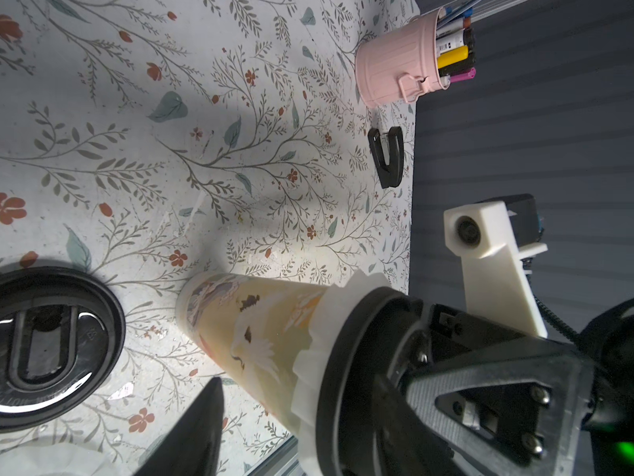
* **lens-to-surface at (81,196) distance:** 163 millimetres
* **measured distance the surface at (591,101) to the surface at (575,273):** 287 millimetres
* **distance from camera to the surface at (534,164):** 558 millimetres
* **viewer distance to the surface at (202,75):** 225 millimetres
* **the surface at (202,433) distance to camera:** 71 millimetres
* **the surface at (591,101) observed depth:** 508 millimetres
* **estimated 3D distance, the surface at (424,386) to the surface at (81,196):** 222 millimetres
